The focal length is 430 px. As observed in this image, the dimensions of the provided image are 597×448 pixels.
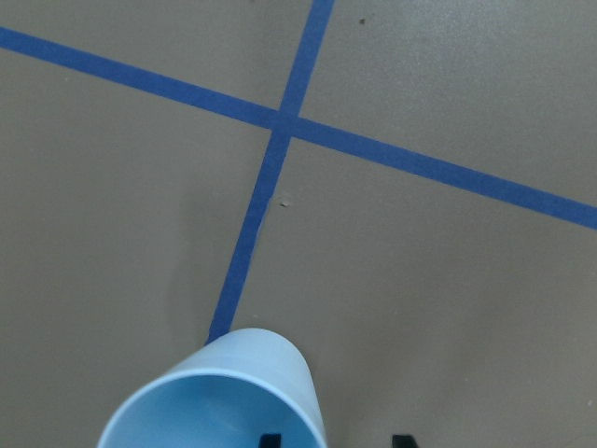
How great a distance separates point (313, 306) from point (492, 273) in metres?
0.087

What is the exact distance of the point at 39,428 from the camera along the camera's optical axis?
0.731 feet

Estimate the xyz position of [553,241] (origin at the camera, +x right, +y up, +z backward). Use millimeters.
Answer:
(121, -9, -204)

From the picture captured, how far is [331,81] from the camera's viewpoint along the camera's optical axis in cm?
20.7

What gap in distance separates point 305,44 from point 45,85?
13.2cm

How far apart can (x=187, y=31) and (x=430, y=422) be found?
0.740ft

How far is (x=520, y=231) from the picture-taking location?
0.205m

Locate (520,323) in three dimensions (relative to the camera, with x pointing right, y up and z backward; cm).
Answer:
(10.6, -4.9, -20.7)

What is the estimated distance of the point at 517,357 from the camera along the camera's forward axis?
207mm

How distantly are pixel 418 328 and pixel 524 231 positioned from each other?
0.224 feet

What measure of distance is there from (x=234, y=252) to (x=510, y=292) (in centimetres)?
13.5

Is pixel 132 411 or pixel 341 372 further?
pixel 341 372

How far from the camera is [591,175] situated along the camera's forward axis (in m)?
0.202

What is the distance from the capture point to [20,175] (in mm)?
218

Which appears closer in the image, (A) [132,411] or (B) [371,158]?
(A) [132,411]

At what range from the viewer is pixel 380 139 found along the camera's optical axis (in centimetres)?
20.7

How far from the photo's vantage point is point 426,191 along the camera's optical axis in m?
0.207

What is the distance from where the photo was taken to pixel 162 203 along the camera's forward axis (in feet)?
0.703

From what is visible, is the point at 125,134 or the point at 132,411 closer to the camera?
the point at 132,411

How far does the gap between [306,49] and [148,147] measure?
3.57 inches

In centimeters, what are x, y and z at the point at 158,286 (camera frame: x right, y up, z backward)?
(-7.1, -3.2, -21.6)
